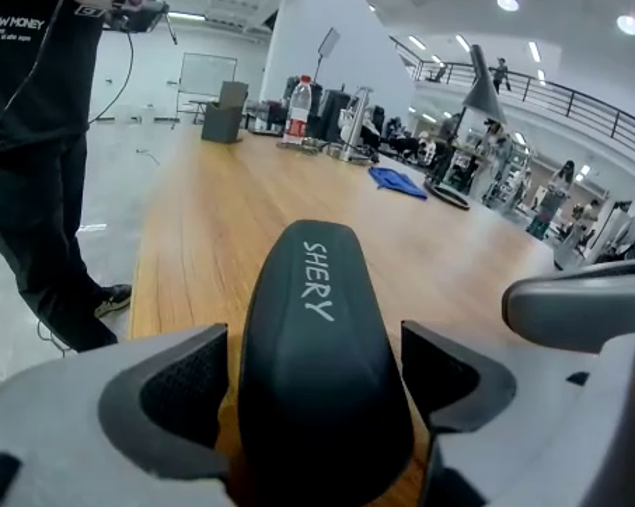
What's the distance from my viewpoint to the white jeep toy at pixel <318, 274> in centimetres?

no white jeep toy in view

Pixel <348, 209> is how far from pixel <404, 258> in centimetres?

11.9

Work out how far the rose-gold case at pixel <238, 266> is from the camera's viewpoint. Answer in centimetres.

not in view

